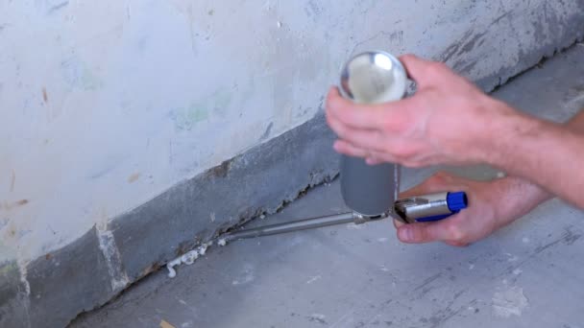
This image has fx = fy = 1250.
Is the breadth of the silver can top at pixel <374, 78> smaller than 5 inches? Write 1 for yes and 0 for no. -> 1
